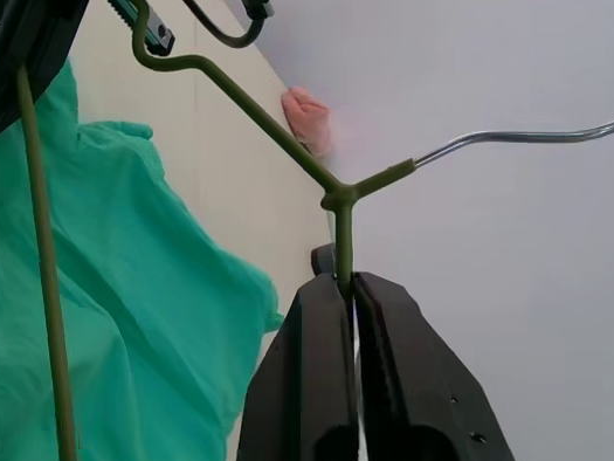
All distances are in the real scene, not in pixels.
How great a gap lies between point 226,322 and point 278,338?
0.31m

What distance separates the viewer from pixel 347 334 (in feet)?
0.24

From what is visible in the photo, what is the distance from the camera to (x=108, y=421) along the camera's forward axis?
235mm

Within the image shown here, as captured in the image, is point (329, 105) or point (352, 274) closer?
point (352, 274)

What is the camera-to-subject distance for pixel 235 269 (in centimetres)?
38.0

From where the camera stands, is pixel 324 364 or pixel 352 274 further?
pixel 352 274

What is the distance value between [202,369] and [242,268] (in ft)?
0.30

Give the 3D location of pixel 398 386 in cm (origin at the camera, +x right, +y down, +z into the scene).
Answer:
(1.3, 2.2, 6.5)

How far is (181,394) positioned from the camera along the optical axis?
30.3 cm

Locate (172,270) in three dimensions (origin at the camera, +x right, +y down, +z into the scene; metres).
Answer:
(-0.099, 0.030, 0.336)

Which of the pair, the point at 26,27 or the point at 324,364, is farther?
the point at 26,27

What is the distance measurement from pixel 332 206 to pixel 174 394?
0.24 m

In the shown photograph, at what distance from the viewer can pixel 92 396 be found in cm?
23.2

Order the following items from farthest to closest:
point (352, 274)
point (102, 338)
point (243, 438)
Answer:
point (102, 338)
point (352, 274)
point (243, 438)

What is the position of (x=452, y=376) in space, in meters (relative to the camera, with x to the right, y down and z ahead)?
(0.021, 0.022, 0.068)

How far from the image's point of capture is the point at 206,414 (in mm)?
317

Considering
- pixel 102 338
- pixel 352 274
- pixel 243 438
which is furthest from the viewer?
pixel 102 338

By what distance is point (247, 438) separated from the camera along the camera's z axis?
61 millimetres

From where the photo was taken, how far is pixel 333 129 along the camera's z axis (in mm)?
821

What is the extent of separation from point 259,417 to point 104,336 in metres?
0.21

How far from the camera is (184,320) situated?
1.070 ft

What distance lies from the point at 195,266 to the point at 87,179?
106 mm

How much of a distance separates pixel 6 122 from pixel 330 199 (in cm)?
13.1
